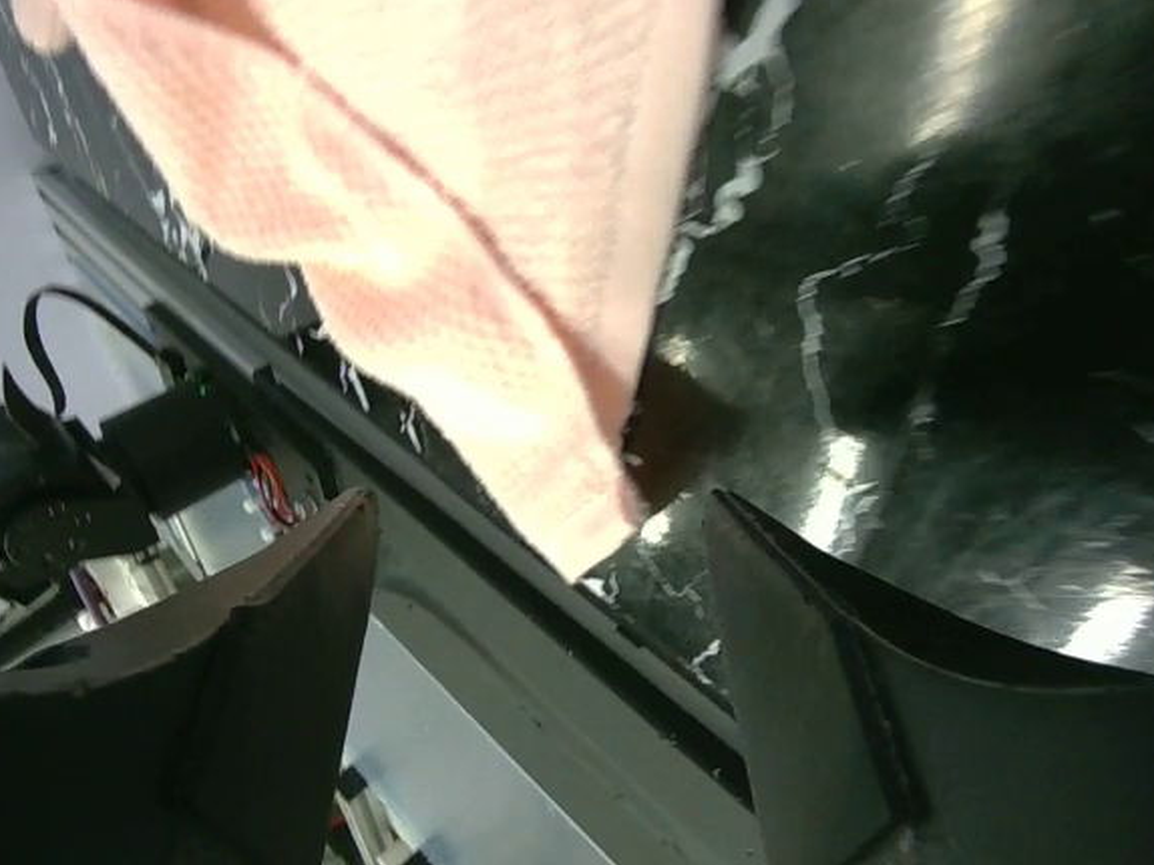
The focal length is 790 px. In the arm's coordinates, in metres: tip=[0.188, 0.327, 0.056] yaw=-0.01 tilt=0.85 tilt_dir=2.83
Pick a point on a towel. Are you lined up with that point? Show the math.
Towel: at (431, 111)
Going straight down, the gripper lands at: (693, 409)
Error right in the picture ≈ -0.083 m
Error up in the picture ≈ 0.048 m
Picture right, in the arm's axes = (cos(yaw), sin(yaw)) = (cos(-0.01), sin(-0.01)) = (1.000, -0.010)
Picture up, in the arm's axes = (-sin(yaw), cos(yaw)) = (0.010, 1.000)
Move = error right × picture right + error up × picture up = -0.083 × (1.000, -0.010) + 0.048 × (0.010, 1.000) = (-0.083, 0.049) m
Goal = tip + move = (0.188, 0.327) + (-0.083, 0.049) = (0.105, 0.376) m
Distance to move = √((-0.083)² + 0.049²) = 0.096 m
Lined up (within 0.02 m)? 0.096 ≥ 0.02, so no
